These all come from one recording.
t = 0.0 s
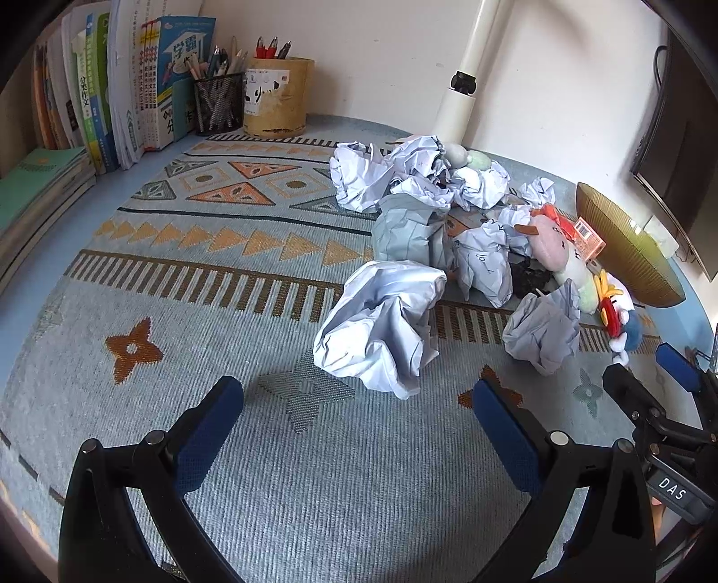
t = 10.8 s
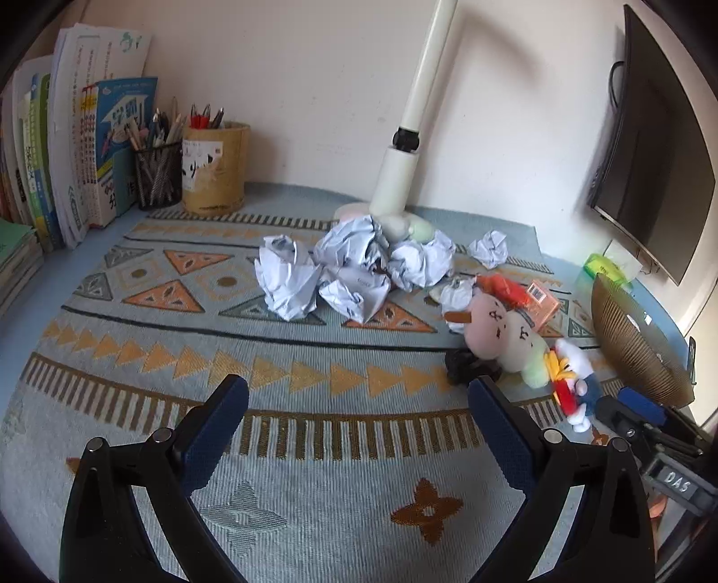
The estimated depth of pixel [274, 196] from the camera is 0.396 m.
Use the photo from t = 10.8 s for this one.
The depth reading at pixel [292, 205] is 0.389 m.
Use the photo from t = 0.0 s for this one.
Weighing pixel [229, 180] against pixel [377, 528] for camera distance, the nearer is pixel [377, 528].
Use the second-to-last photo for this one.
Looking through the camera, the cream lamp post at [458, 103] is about 0.287 m away.
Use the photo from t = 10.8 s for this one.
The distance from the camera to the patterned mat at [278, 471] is 0.124 m.
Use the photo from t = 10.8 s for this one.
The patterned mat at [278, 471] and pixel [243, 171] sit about 0.354 m from each other.
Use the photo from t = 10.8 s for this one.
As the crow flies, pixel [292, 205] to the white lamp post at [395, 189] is 0.154 m.
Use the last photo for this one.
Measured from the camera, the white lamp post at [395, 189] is 0.350 m away.
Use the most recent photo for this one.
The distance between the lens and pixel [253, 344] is 0.187 m.
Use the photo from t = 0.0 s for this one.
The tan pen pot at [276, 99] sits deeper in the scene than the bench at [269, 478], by 0.186 m.
